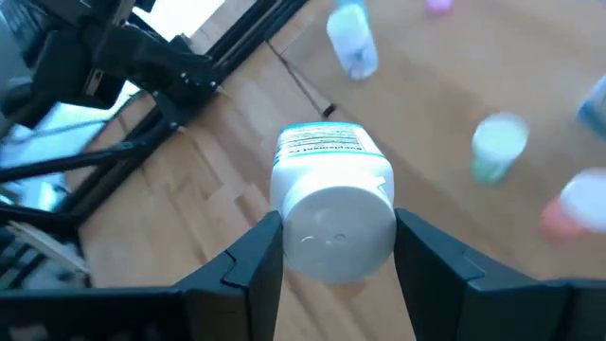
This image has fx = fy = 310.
(1) In this picture, how far from the camera is the blue-banded label at [327, 140]?
Solution: Around 12.2 centimetres.
(2) Distance of the surface at [364, 326] from the lens?
Solution: Around 35.8 centimetres.
(3) please estimate depth for the surface at [389, 228]
Solution: Around 9.7 centimetres.
(4) For the surface at [333, 75] and the surface at [375, 152], whose distance to the camera is larger?
Solution: The surface at [333, 75].
(5) Please tell me the depth of the surface at [522, 97] as seen from the camera.
Solution: Around 23.0 centimetres.
